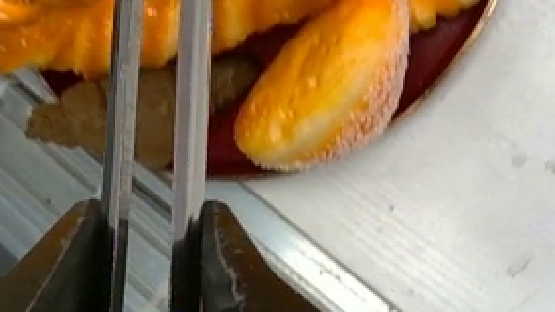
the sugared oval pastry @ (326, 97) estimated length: 0.105 m
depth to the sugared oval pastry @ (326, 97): 0.356 m
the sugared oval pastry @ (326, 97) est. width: 0.062 m
